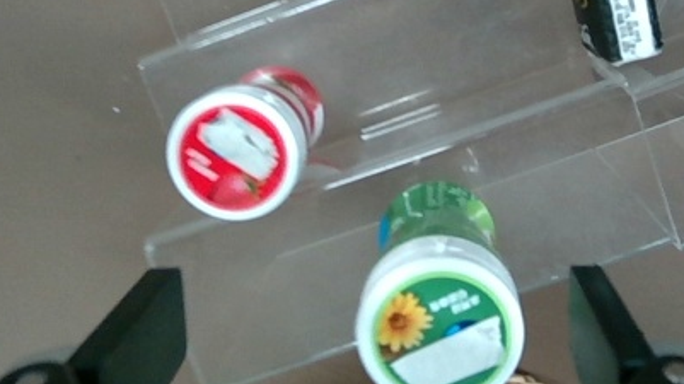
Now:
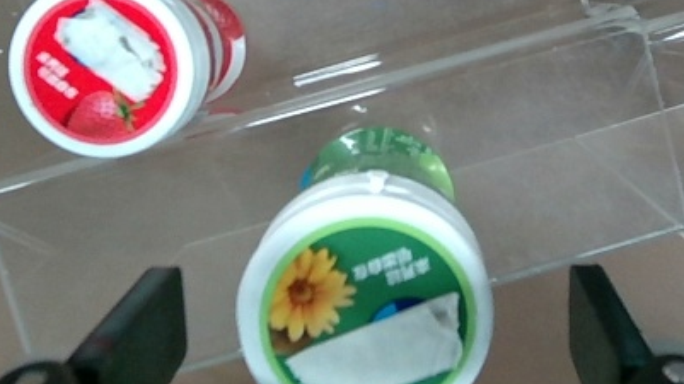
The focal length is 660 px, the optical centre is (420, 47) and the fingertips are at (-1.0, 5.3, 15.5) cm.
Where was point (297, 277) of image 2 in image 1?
[394, 311]
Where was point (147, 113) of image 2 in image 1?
[268, 187]
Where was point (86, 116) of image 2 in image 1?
[225, 192]
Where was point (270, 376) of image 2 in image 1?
[381, 374]
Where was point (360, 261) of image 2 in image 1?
[434, 299]
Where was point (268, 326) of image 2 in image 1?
[378, 343]
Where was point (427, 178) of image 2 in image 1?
[474, 229]
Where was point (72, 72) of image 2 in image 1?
[213, 162]
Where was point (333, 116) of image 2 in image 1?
[399, 170]
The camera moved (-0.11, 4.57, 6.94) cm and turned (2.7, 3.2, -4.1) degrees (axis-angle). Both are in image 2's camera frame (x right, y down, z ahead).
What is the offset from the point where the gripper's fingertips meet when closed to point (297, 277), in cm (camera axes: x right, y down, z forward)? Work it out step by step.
Match in image 1: (394, 311)
Lens distortion: small
Corrected for the turn = (394, 311) rotated by (-2.7, -3.2, 4.1) degrees = (336, 345)
Disparity in y = 345 − 277 = 68 px
Pixels from centre = 345 − 47 = 298 px
Depth = (focal length × move down − pixels from centre × move ahead) / disparity = (660 × 4.57 − 298 × 6.94) / 68 = (3016.2 − 2068.12) / 68 = 948.08 / 68 = 13.9 cm
Right of the camera = (x − centre x) × depth / focal length = (297 − 420) × 13.9 / 660 = -2.6 cm
Down from the camera = (y − centre y) × depth / focal length = (277 − 47) × 13.9 / 660 = 4.8 cm
From the fingertips = (right, down, depth) − fingertips = (-2.6, 4.8, 13.9) − (-1.0, 5.3, 15.5) = (-1.6, -0.5, -1.6) cm
Would the fingertips close on that exact spot? yes
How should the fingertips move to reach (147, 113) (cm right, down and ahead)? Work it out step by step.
Match in image 1: (268, 187)
Lens distortion: small
Corrected for the turn = (268, 187) rotated by (-2.7, -3.2, 4.1) degrees = (216, 209)
Disparity in y = 209 − 113 = 96 px
Pixels from centre = 209 − 47 = 162 px
Depth = (focal length × move down − pixels from centre × move ahead) / disparity = (660 × 4.57 − 162 × 6.94) / 96 = (3016.2 − 1124.28) / 96 = 1891.92 / 96 = 19.7 cm
Right of the camera = (x − centre x) × depth / focal length = (147 − 420) × 19.7 / 660 = -8.1 cm
Down from the camera = (y − centre y) × depth / focal length = (113 − 47) × 19.7 / 660 = 2.0 cm
From the fingertips = (right, down, depth) − fingertips = (-8.1, 2.0, 19.7) − (-1.0, 5.3, 15.5) = (-7.1, -3.3, 4.2) cm
Would the fingertips close on that exact spot? no
